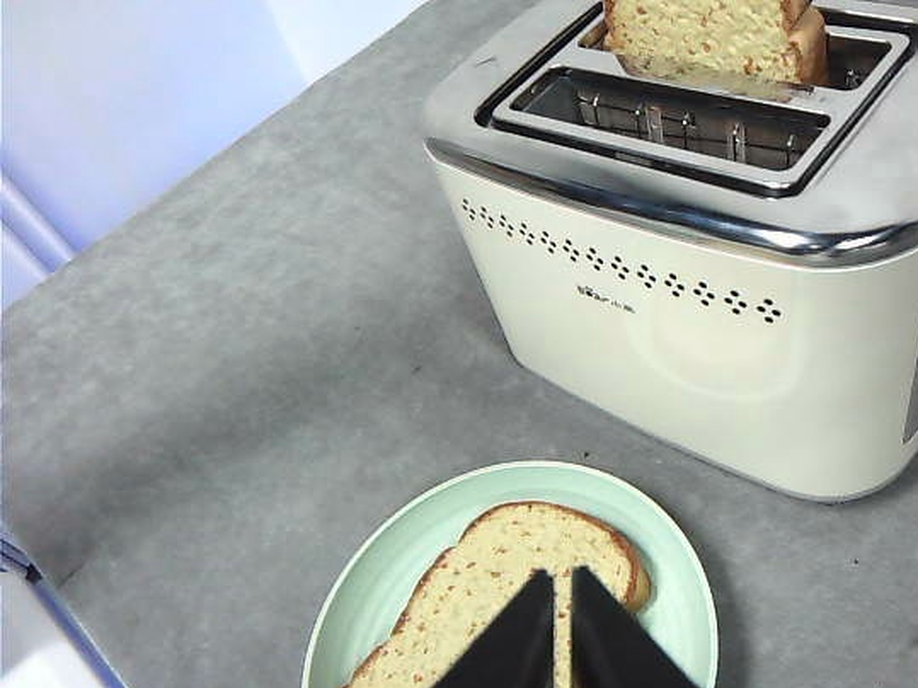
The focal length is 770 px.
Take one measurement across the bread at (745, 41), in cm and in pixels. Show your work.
Actual size ≈ 10.3 cm
Edge pixels: (605, 41), (825, 41)
Size in the image = 825 - 605 = 220 px
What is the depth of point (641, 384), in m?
0.39
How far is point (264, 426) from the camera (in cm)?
52.5
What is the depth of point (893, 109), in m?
0.28
